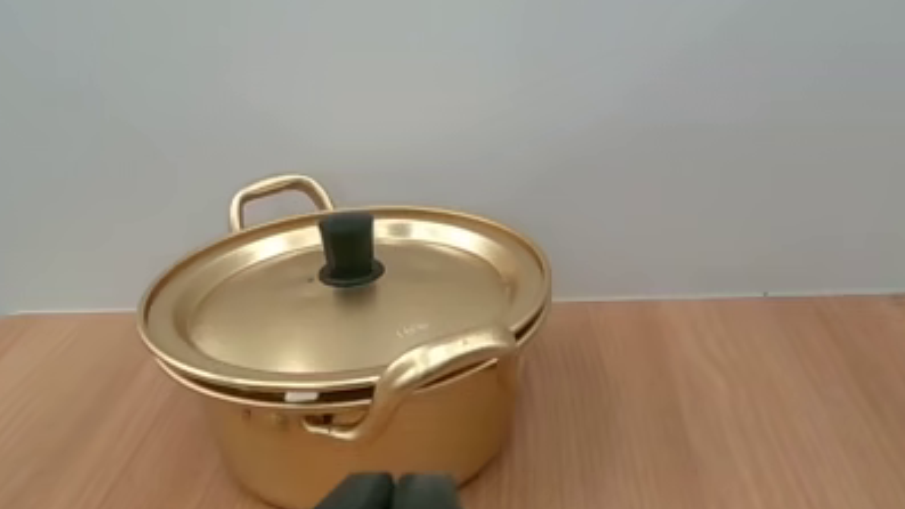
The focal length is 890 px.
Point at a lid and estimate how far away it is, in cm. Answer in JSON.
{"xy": [304, 300], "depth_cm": 35.6}
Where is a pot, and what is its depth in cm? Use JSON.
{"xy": [349, 343], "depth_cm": 32.2}
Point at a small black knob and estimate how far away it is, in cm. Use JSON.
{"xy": [349, 265], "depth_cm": 36.5}
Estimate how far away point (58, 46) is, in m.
0.453
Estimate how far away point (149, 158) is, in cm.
48.0
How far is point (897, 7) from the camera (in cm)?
42.8
